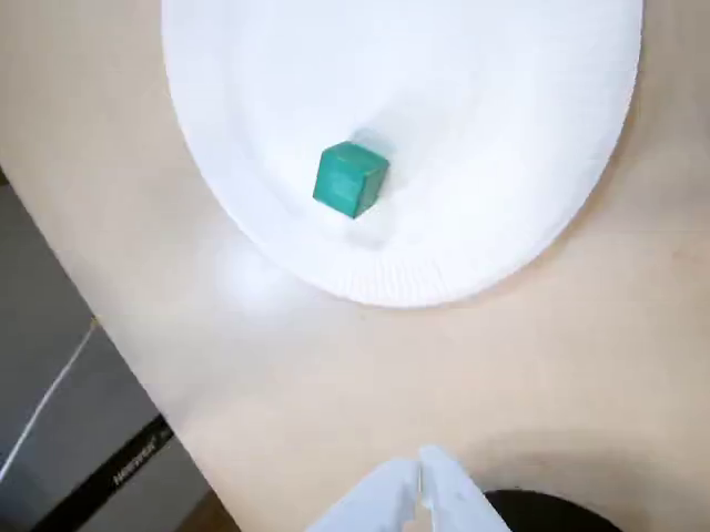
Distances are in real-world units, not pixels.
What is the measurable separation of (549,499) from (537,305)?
0.132m

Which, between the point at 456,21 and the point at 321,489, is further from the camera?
the point at 321,489

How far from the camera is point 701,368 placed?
0.158 metres

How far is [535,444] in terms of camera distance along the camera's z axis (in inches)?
8.53

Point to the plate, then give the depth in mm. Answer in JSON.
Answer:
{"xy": [498, 134], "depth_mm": 146}

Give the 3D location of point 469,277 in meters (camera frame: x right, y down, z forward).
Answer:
(0.066, -0.006, 0.175)

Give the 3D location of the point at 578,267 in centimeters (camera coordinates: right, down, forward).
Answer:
(10.4, -1.0, 15.9)

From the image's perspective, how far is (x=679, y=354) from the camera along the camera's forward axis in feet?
0.523

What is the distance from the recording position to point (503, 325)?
187mm

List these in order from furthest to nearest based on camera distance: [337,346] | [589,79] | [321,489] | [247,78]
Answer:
[321,489]
[337,346]
[247,78]
[589,79]

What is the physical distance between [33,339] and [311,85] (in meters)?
0.645

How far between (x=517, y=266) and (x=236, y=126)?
5.82 inches

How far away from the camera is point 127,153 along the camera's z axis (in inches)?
9.44

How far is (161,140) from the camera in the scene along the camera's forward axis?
8.87 inches

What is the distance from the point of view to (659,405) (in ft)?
0.574

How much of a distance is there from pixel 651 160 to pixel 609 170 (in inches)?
0.49

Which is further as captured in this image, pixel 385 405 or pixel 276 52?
pixel 385 405

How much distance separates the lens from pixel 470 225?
165 millimetres
